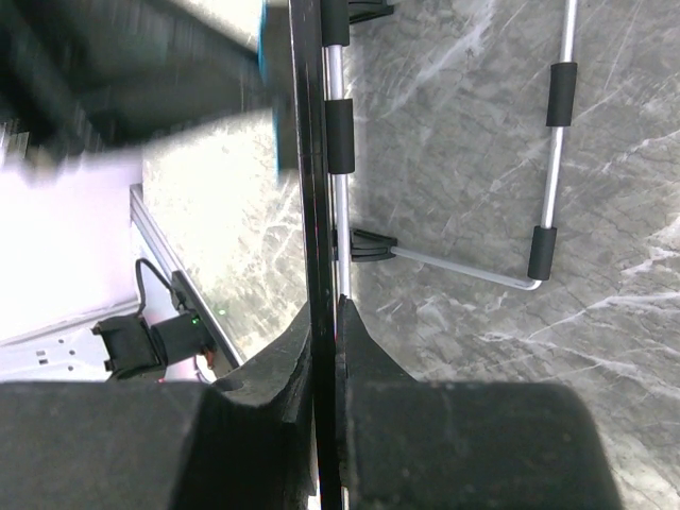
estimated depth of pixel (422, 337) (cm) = 28.7
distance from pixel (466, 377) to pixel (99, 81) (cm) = 25.0
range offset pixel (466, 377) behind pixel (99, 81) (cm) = 10.4
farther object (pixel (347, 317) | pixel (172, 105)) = pixel (172, 105)
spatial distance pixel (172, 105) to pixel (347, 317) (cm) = 11.9
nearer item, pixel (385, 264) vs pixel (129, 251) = pixel (385, 264)
